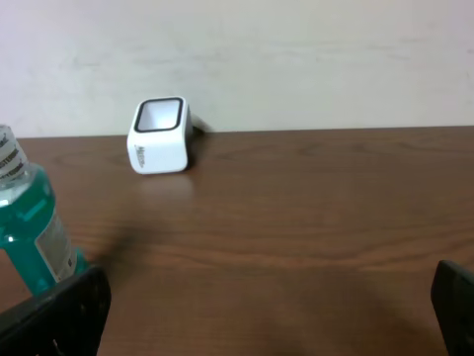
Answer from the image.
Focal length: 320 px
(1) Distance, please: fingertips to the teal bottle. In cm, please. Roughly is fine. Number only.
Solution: 25
